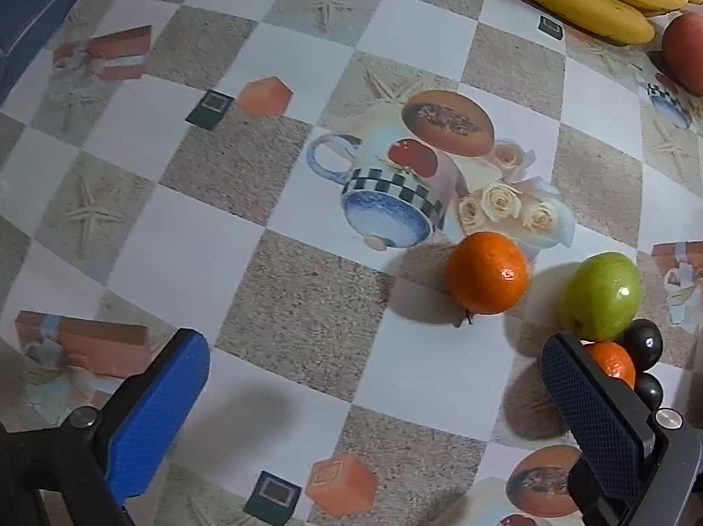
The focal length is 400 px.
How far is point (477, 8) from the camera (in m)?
0.256
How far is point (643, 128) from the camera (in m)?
0.232
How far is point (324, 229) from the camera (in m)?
0.192
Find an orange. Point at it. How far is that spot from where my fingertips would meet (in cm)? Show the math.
Where the fingertips would meet: pixel (370, 318), depth: about 13.1 cm
Orange: pixel (486, 272), depth: about 15.9 cm
Forward = object depth - fingertip depth = 15.9 - 13.1 = 2.8 cm
Right of the fingertips: about 4.7 cm
Down from the fingertips: about -1.1 cm
Distance = sqrt(forward^2 + right^2 + down^2) = sqrt(2.8^2 + 4.7^2 + (-1.1)^2) = 5.6 cm
